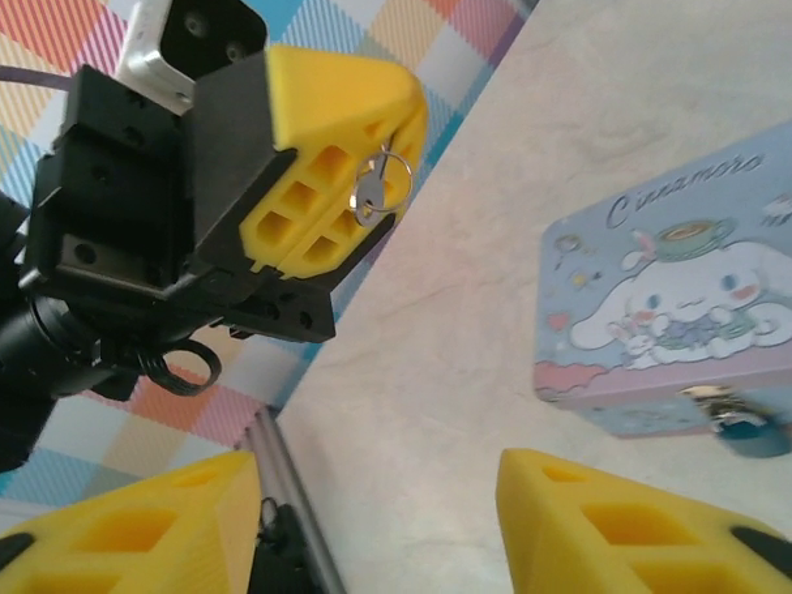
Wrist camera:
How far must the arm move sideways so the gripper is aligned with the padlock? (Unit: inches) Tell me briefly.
7.1 inches right, more or less.
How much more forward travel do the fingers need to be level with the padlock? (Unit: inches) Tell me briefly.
4.8 inches from the fingertips.
